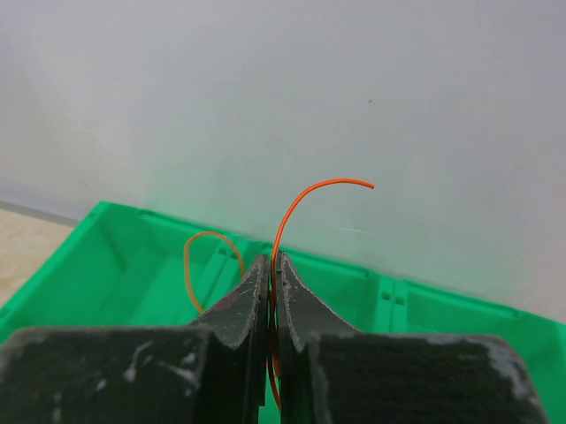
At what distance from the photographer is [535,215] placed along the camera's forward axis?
0.237m

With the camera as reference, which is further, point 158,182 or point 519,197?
point 158,182

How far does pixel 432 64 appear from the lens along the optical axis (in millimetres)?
188

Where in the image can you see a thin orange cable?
[301,199]

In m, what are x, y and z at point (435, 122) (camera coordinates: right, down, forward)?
(0.093, -0.056, 0.209)

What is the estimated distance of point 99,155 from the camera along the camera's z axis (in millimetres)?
298

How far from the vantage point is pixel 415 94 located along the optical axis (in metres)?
0.201

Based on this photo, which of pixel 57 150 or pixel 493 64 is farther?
pixel 57 150

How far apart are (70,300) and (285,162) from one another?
0.607 ft

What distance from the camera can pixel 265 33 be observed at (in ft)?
0.646

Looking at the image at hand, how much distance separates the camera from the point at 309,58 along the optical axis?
201 mm

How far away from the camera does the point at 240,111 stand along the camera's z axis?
0.236m

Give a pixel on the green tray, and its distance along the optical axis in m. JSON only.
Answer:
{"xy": [133, 256], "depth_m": 0.309}

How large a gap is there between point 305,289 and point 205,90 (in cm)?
17.5

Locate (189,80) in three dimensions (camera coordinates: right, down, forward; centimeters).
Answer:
(-6.2, -8.9, 22.9)

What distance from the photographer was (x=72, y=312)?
0.250 metres

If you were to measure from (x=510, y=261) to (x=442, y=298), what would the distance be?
0.059 m

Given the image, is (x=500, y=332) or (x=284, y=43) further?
(x=500, y=332)

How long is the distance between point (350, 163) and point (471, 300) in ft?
0.507
